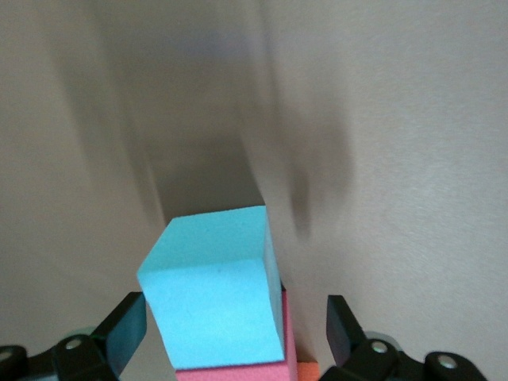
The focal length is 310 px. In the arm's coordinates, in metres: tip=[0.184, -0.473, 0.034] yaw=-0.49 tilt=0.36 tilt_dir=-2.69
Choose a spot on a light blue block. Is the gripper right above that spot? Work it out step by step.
Light blue block: at (209, 274)
Spot straight below the gripper: (237, 310)
Gap right in the image ≈ -0.004 m
Gap up in the image ≈ 0.039 m
Image right, in the arm's axes = (cos(yaw), sin(yaw)) = (cos(-0.49), sin(-0.49)) = (0.882, -0.471)
Image up, in the arm's axes = (-sin(yaw), cos(yaw)) = (0.471, 0.882)
Move = gap right × image right + gap up × image up = -0.004 × (0.882, -0.471) + 0.039 × (0.471, 0.882) = (0.015, 0.036) m
Target = tip + move = (0.184, -0.473) + (0.015, 0.036) = (0.199, -0.437) m
Distance to move = √(0.015² + 0.036²) = 0.039 m
Lined up (within 0.02 m)? 0.039 ≥ 0.02, so no
